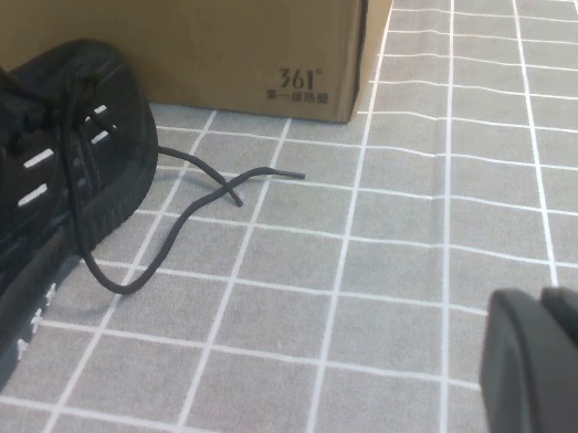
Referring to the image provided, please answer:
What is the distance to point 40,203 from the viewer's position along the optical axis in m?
0.279

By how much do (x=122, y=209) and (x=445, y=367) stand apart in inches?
6.72

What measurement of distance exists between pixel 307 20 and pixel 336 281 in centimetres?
15.0

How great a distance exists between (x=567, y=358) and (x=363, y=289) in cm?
21.2

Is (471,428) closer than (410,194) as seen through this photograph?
Yes

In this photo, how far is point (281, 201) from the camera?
0.350 meters

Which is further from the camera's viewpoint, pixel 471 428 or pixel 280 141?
pixel 280 141

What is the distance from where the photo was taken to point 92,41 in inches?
14.91

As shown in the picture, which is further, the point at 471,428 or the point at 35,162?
the point at 35,162

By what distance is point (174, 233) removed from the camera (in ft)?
1.081

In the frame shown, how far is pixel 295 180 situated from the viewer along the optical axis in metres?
0.363

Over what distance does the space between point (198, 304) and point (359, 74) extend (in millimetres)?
172

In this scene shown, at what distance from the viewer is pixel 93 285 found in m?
0.303

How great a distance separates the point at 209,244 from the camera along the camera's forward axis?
1.063 feet

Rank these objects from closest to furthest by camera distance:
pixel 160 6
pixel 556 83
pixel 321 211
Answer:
pixel 321 211
pixel 160 6
pixel 556 83

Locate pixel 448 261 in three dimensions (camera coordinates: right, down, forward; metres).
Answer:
(0.075, 0.021, 0.316)

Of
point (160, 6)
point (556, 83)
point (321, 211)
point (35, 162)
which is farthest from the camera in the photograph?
point (556, 83)

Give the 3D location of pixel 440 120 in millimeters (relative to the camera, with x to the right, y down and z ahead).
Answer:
(92, -58, 407)

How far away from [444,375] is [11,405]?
0.554 feet

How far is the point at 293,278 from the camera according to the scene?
0.307 metres

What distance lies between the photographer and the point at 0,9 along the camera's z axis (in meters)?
0.402

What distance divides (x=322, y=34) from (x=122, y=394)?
0.218 metres

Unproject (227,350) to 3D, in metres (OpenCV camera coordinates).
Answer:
(-0.026, 0.056, 0.276)
